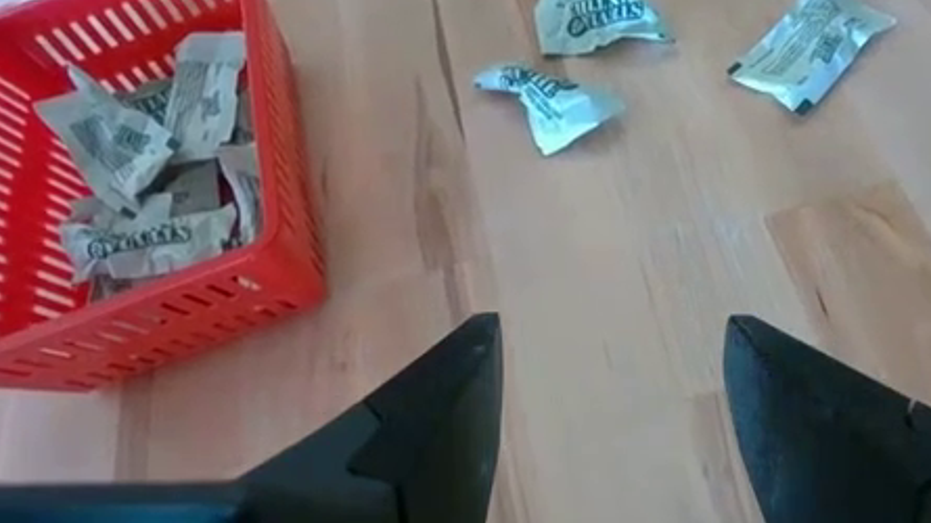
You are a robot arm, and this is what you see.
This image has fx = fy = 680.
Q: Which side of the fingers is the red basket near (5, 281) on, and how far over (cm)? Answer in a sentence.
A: The left/right gap between the gripper fingers and the red basket near (5, 281) measures 18.7 cm to the left.
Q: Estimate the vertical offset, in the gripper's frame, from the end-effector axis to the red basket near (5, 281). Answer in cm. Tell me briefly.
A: Go 3.5 cm down.
